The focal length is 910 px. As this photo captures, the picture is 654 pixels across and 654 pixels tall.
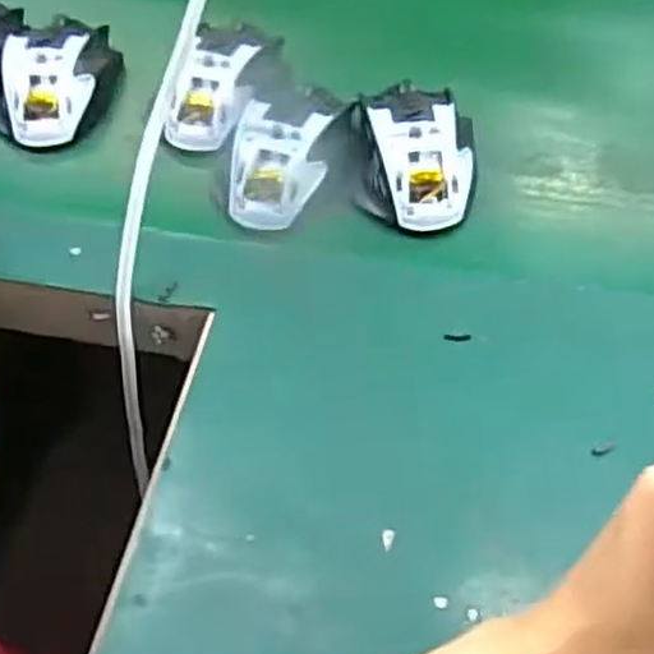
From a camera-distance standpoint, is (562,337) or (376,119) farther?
(376,119)

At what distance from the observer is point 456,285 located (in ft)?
1.634

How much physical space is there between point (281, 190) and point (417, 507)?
0.677ft

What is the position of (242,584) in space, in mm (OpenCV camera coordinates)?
(-37, 111, 397)

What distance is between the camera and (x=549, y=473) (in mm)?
426

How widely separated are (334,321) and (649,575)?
215 millimetres

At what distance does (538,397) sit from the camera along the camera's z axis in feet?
1.477

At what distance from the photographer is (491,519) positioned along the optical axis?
1.361 ft

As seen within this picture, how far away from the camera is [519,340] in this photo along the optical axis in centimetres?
46.9

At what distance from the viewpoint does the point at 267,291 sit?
497 millimetres

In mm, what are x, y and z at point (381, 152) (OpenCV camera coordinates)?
(31, -101, 525)

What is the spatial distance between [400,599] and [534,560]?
0.062m

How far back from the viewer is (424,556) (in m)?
0.404

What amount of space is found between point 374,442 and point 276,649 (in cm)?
10.7

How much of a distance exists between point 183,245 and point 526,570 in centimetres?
25.4

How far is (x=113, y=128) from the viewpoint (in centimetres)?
59.5

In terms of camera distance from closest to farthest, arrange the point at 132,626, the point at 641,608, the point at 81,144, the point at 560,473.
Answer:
1. the point at 641,608
2. the point at 132,626
3. the point at 560,473
4. the point at 81,144

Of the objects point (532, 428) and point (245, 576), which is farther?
point (532, 428)

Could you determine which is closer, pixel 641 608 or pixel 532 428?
pixel 641 608

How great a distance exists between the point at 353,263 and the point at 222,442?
131 millimetres

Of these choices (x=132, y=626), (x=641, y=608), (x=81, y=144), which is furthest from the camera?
(x=81, y=144)

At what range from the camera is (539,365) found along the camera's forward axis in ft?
1.510

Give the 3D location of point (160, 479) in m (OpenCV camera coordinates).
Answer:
(-0.078, 0.072, 0.430)
